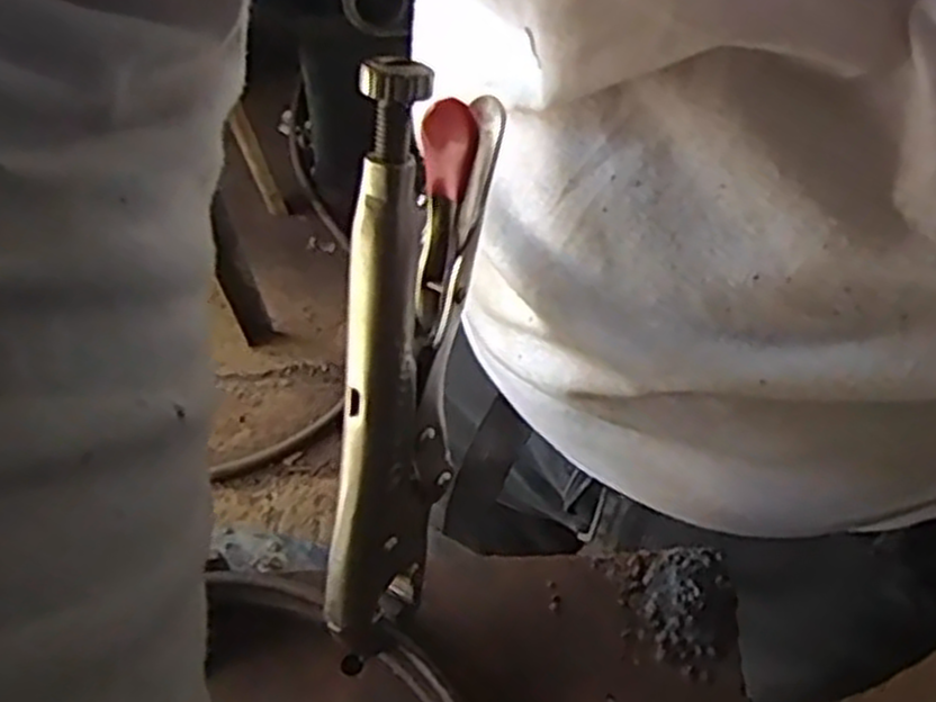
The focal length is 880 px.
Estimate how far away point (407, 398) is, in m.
0.233
